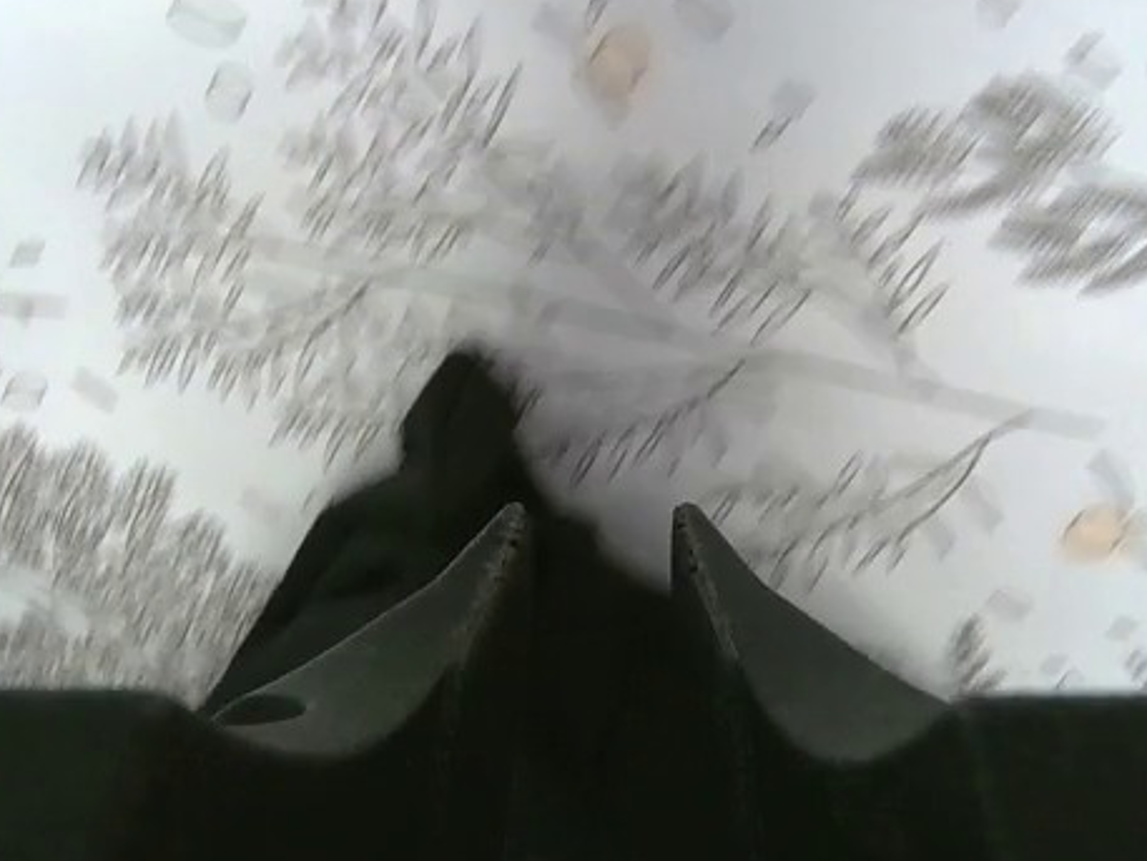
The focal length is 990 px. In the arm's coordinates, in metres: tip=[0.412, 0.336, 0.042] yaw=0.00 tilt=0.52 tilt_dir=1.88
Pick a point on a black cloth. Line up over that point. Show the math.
Black cloth: pixel (437, 453)
Going straight down, the gripper lands at: (623, 463)
Gap right in the picture ≈ -0.029 m
Gap up in the picture ≈ 0.004 m
Picture right, in the arm's axes = (cos(yaw), sin(yaw)) = (cos(0.00), sin(0.00)) = (1.000, 0.000)
Picture up, in the arm's axes = (-sin(yaw), cos(yaw)) = (0.000, 1.000)
Move = gap right · picture right + gap up · picture up = -0.029 · (1.000, 0.000) + 0.004 · (0.000, 1.000) = (-0.029, 0.004) m
Goal = tip + move = (0.412, 0.336) + (-0.029, 0.004) = (0.383, 0.340) m
Length of the move = √((-0.029)² + 0.004²) = 0.029 m
Lined up already (within 0.02 m)? 0.029 ≥ 0.02, so no
